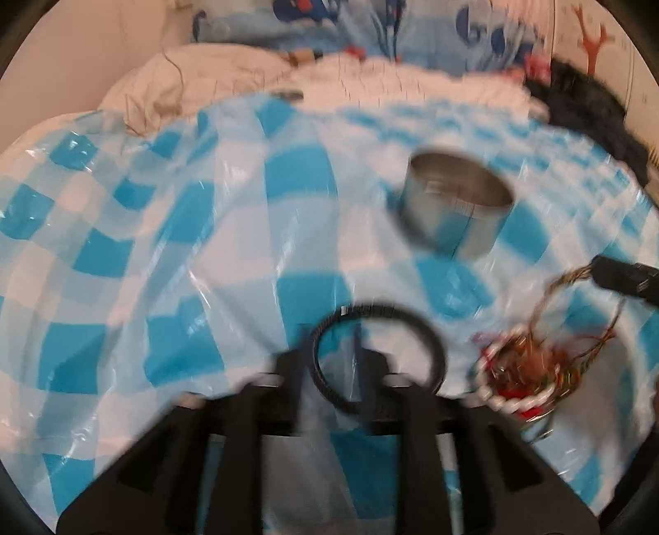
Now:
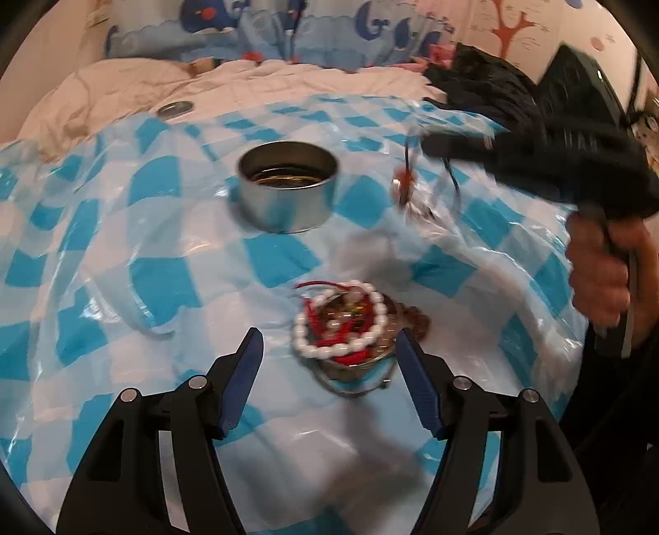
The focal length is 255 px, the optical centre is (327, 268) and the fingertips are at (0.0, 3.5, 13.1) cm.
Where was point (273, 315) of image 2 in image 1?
[452, 356]
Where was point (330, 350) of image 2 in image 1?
[517, 404]
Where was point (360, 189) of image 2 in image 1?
[519, 217]
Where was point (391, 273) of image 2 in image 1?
[553, 317]
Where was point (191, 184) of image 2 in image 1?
[346, 183]
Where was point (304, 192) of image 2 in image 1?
[481, 216]
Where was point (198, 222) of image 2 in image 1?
[356, 229]
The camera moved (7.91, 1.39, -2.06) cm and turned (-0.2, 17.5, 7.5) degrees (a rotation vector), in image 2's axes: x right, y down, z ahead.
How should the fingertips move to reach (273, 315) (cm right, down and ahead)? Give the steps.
Same point in image 1: (452, 356)
Lens distortion: too large to triangulate
Depth by eye ~ 17.9 cm
Right of the camera = (x - centre x) * depth / focal length = (273 - 327) * 17.9 / 255 = -3.8 cm
Down from the camera = (y - centre y) * depth / focal length = (315 - 268) * 17.9 / 255 = 3.3 cm
From the fingertips = (right, down, depth) - fingertips = (-3.8, 3.3, 17.9) - (0.0, 3.5, 13.1) = (-3.8, -0.2, 4.8) cm
Would closing now pinch that exact spot? no
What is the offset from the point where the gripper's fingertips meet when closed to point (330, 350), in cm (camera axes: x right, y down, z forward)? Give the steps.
Same point in image 1: (517, 404)
Lens distortion: too large to triangulate
Depth by eye ~ 14.4 cm
Right of the camera ~ 0.2 cm
Down from the camera ~ 4.8 cm
From the fingertips = (right, down, depth) - fingertips = (0.2, 4.8, 14.4) - (0.0, 3.5, 13.1) = (0.2, 1.3, 1.3) cm
Would closing now pinch that exact spot? maybe
